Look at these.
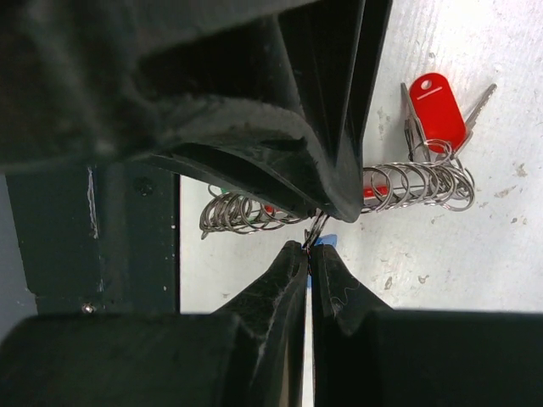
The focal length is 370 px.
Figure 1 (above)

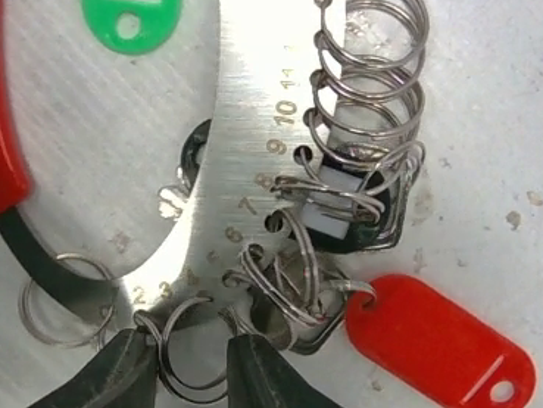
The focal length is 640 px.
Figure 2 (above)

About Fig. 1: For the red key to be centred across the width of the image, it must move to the left.
